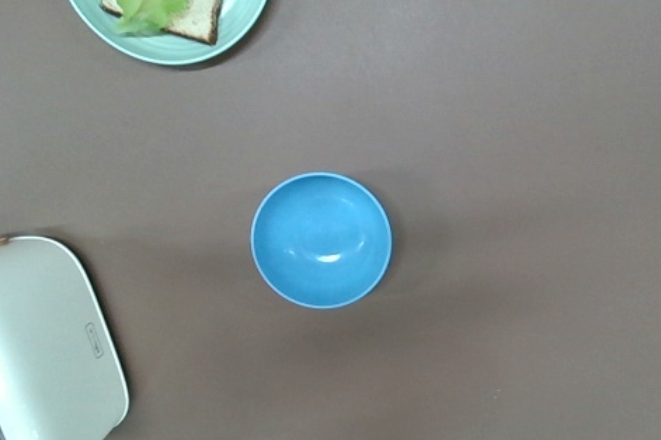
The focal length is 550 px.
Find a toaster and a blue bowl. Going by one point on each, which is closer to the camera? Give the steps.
Toaster: pixel (28, 383), depth ~ 45.7 cm
Blue bowl: pixel (320, 231), depth ~ 56.0 cm
Comparison: 45.7 < 56.0
Closer to the camera: toaster
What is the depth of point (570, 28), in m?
0.52
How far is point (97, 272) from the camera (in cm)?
58.1
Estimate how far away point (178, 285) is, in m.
0.59
